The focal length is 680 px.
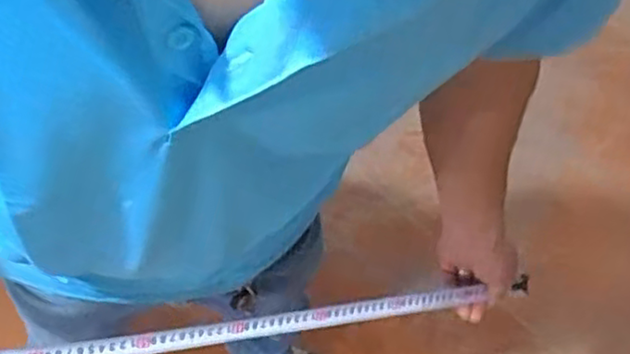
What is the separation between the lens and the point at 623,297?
156.5 cm

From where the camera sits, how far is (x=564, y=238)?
62.70 inches

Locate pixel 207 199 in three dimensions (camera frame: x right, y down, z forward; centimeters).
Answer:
(-6.6, 1.4, 40.8)

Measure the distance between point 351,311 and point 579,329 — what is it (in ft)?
3.051

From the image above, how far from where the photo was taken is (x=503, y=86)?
588 mm

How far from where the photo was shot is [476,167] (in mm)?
611

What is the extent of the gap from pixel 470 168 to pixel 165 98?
37.1 cm

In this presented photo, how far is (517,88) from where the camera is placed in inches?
23.01

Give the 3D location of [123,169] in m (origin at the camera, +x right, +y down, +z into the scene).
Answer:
(-0.100, -0.005, 0.342)

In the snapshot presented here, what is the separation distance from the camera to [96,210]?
37.6cm

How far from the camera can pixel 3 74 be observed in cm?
26.6

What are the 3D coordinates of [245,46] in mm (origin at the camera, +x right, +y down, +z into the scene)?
(-28, -51, 273)

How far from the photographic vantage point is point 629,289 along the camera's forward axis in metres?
1.583

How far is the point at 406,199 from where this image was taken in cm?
136.7
